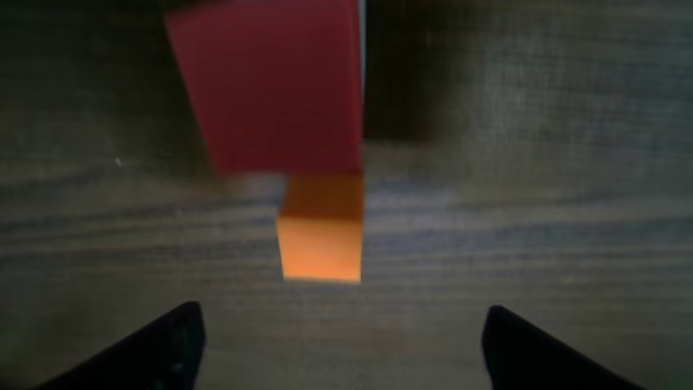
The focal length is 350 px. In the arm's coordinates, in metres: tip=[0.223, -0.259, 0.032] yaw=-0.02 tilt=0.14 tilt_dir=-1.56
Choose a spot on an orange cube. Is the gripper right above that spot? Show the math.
Orange cube: at (321, 241)
Spot straight below the gripper: (342, 280)
Offset right in the picture ≈ -0.006 m
Offset up in the picture ≈ 0.016 m
Picture right, in the arm's axes = (cos(yaw), sin(yaw)) = (cos(-0.02), sin(-0.02)) = (1.000, -0.020)
Picture up, in the arm's axes = (-sin(yaw), cos(yaw)) = (0.020, 1.000)
Move = offset right · picture right + offset up · picture up = -0.006 · (1.000, -0.020) + 0.016 · (0.020, 1.000) = (-0.006, 0.016) m
New position = tip + move = (0.223, -0.259) + (-0.006, 0.016) = (0.217, -0.243) m
Length of the move = √((-0.006)² + 0.016²) = 0.017 m
Lined up (within 0.02 m)? 0.017 < 0.02, so yes
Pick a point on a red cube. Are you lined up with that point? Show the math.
Red cube: at (276, 87)
Spot straight below the gripper: (342, 280)
Offset right in the picture ≈ -0.007 m
Offset up in the picture ≈ 0.069 m
Picture right, in the arm's axes = (cos(yaw), sin(yaw)) = (cos(-0.02), sin(-0.02)) = (1.000, -0.020)
Picture up, in the arm's axes = (-sin(yaw), cos(yaw)) = (0.020, 1.000)
Move = offset right · picture right + offset up · picture up = -0.007 · (1.000, -0.020) + 0.069 · (0.020, 1.000) = (-0.006, 0.069) m
New position = tip + move = (0.223, -0.259) + (-0.006, 0.069) = (0.217, -0.190) m
Length of the move = √((-0.006)² + 0.069²) = 0.069 m
Lined up (within 0.02 m)? 0.069 ≥ 0.02, so no
